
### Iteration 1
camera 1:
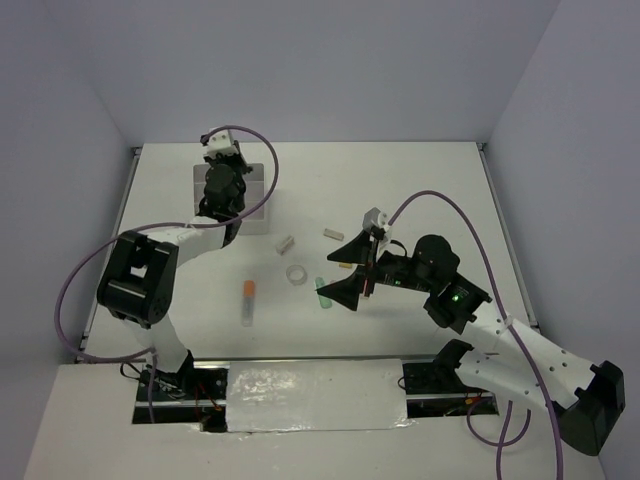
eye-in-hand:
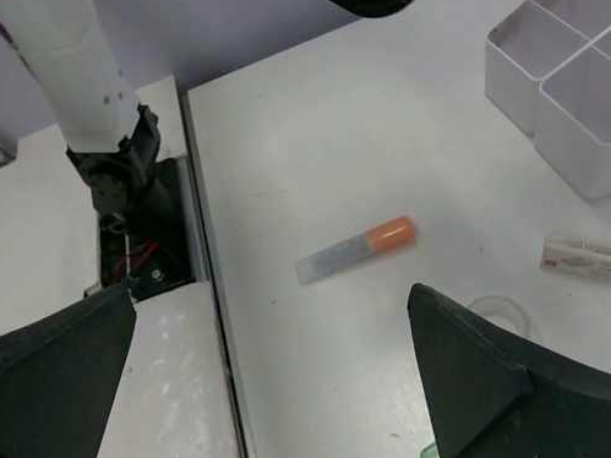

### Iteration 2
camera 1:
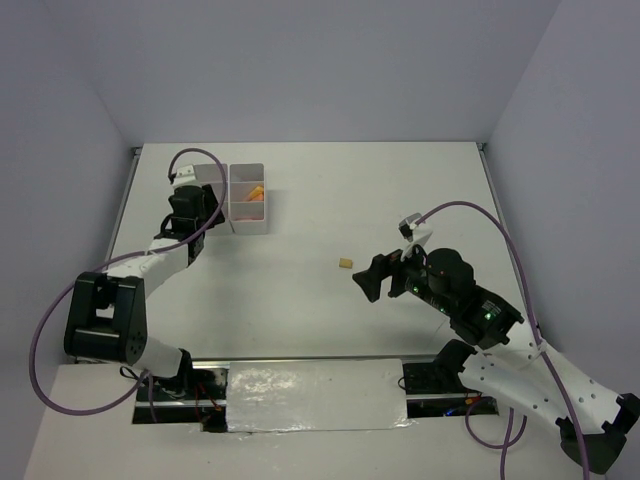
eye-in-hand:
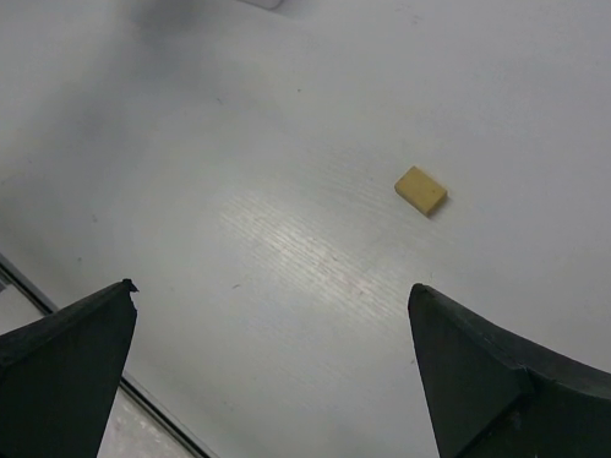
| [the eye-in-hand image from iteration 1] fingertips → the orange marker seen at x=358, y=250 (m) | 0.316 |
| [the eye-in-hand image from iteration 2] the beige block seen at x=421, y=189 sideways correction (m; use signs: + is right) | 0.101 |
